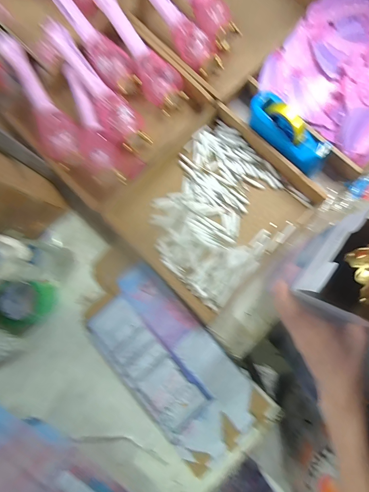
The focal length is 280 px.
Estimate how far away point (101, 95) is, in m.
0.634
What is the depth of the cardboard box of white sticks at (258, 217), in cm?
64.3
